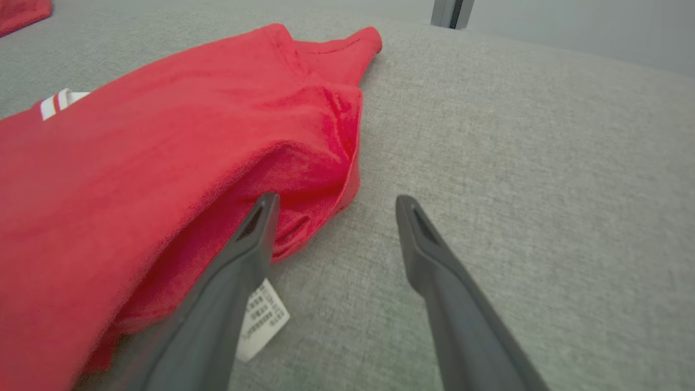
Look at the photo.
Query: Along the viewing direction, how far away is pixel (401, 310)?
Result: 108 mm
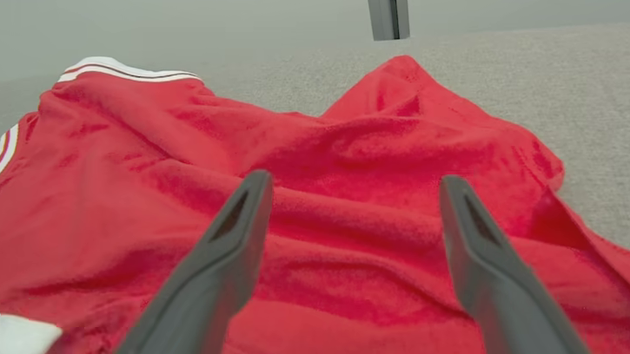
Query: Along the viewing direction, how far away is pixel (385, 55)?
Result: 383 mm
